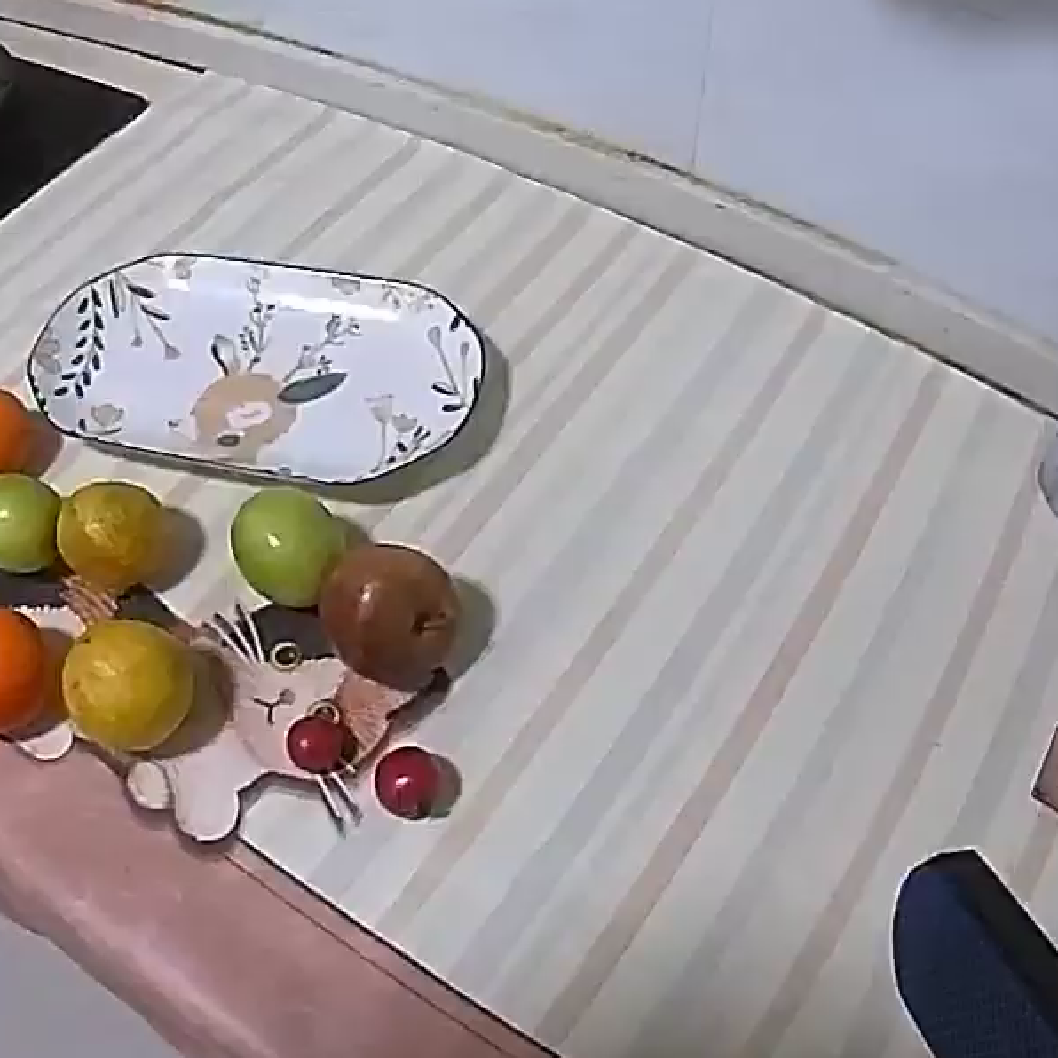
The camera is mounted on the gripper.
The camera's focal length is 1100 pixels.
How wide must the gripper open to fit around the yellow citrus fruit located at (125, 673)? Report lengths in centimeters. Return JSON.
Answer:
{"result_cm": 6.2}
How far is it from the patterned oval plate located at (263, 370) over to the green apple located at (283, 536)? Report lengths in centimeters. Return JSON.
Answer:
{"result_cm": 15.7}
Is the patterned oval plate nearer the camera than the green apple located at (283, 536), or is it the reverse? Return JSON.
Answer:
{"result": "green apple"}
